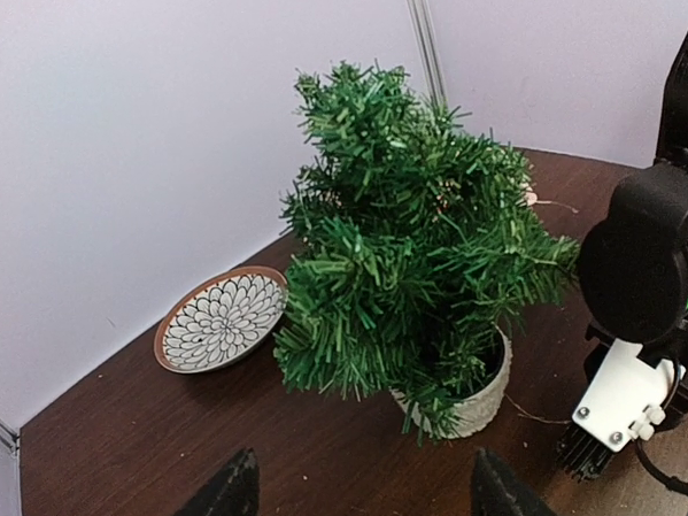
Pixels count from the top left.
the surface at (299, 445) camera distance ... 341mm
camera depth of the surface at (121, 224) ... 563mm
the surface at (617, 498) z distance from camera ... 202mm
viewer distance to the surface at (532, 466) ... 254mm
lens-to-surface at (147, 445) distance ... 383mm
